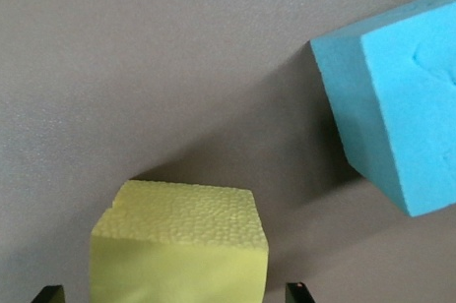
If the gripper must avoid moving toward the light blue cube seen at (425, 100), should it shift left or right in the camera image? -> left
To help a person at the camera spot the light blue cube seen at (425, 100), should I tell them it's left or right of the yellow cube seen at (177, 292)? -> right
